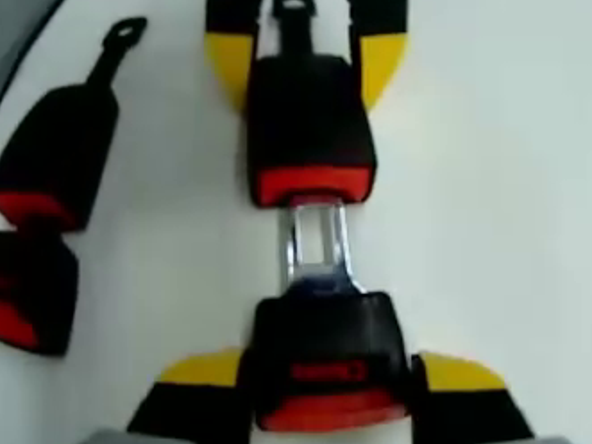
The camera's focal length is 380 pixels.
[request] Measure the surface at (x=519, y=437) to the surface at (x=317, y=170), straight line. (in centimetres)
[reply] I'd say 10.8 centimetres.
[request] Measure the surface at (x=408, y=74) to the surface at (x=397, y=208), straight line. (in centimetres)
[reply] I'd say 8.9 centimetres.
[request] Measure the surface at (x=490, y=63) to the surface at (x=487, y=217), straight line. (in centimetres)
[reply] I'd say 11.8 centimetres.
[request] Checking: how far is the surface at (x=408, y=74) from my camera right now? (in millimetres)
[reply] 198 millimetres, roughly.
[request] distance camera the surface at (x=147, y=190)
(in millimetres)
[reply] The camera is 163 millimetres from the surface at (x=147, y=190).
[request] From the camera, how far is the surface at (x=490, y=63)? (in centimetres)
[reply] Roughly 20.8 centimetres from the viewpoint.
